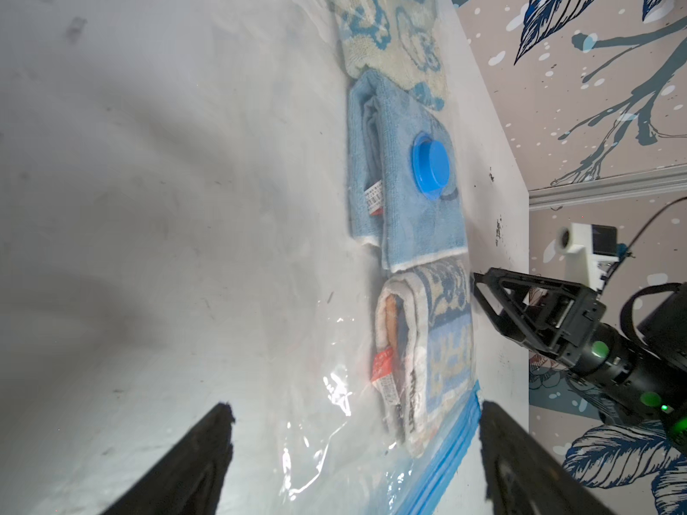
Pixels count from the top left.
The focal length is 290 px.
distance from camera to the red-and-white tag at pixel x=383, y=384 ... 0.23 meters
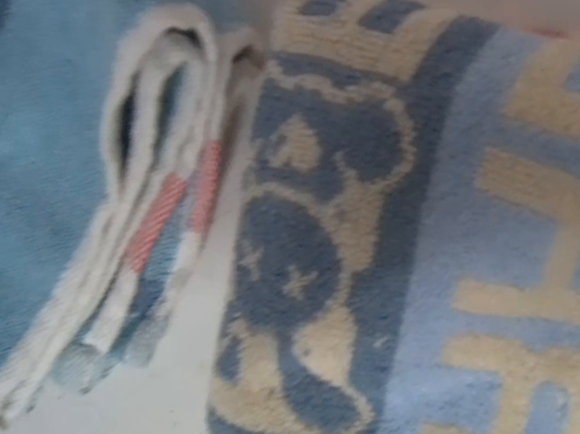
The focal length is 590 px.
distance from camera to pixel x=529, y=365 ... 0.13 meters
